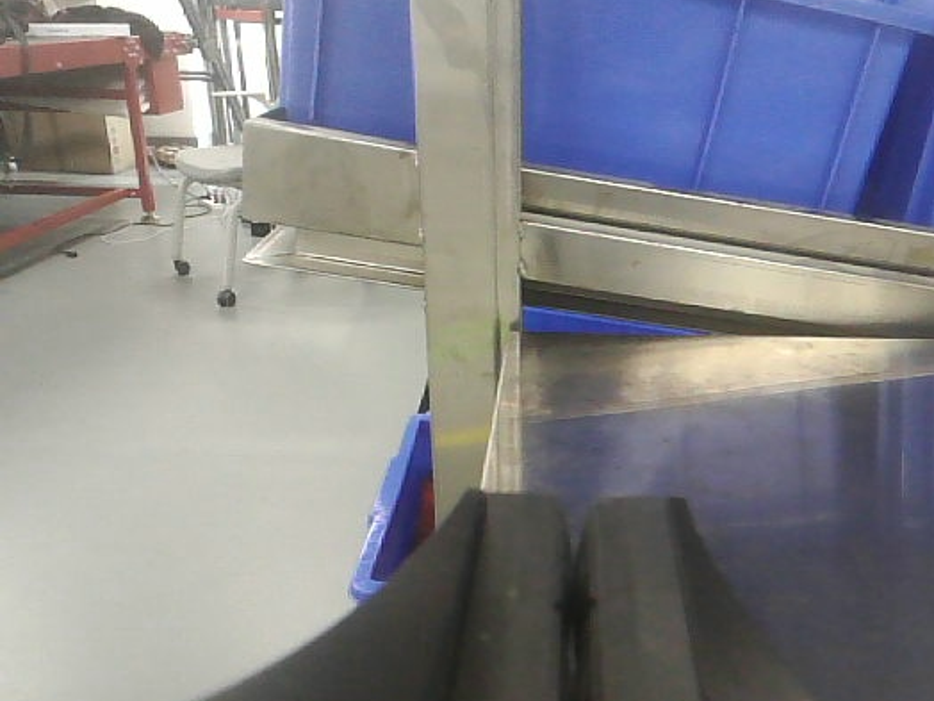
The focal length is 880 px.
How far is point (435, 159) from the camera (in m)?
0.58
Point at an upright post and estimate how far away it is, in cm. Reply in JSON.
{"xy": [467, 225], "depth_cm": 59.3}
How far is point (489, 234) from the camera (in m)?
0.60
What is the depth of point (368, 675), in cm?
7.4
